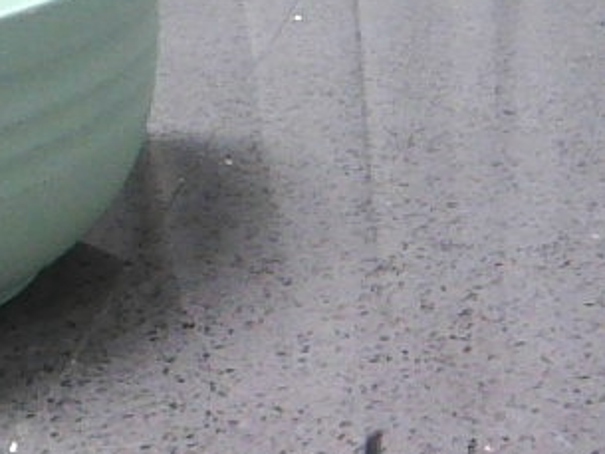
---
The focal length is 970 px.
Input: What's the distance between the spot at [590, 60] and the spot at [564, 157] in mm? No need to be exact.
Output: 112 mm
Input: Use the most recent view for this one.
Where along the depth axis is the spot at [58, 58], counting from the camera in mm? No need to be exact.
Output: 234 mm
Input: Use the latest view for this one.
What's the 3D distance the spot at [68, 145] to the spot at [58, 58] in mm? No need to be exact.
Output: 24 mm
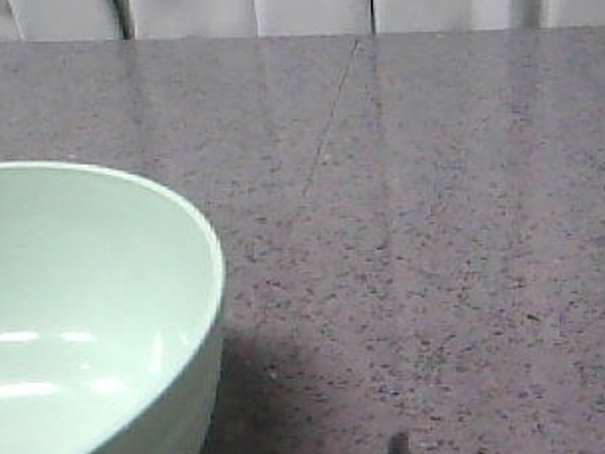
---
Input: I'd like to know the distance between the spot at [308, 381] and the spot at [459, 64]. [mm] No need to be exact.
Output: 344 mm
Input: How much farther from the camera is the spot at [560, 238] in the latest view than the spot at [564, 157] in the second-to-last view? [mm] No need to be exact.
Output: 123 mm
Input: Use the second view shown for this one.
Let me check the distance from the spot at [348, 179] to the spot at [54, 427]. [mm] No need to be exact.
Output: 239 mm
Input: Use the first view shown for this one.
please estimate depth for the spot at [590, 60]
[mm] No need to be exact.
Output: 450 mm
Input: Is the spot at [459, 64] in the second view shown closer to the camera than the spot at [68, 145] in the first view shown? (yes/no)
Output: no
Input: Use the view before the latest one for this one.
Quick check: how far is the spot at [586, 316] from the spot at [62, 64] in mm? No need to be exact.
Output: 150 mm
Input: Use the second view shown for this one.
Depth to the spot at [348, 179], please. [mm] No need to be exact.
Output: 556 mm
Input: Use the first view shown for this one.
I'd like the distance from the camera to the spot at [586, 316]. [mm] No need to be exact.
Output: 264 mm
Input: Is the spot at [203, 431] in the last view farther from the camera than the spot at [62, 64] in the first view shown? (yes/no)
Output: yes
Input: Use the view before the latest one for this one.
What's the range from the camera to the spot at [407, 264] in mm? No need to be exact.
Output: 299 mm
